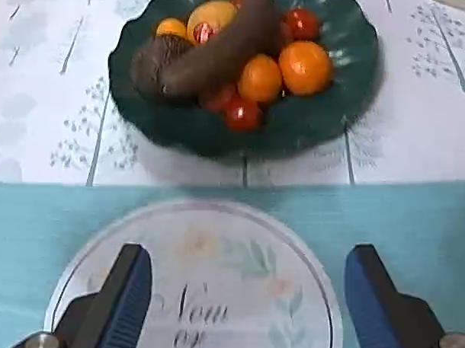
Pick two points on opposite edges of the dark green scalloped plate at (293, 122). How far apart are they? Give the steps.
Real span ≈ 24.0 cm
Edge pixels: (108, 62), (379, 62)
Span in the image = 379 − 108 = 271 px
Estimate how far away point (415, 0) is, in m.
0.46
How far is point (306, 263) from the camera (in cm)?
30.4
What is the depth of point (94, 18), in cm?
50.0
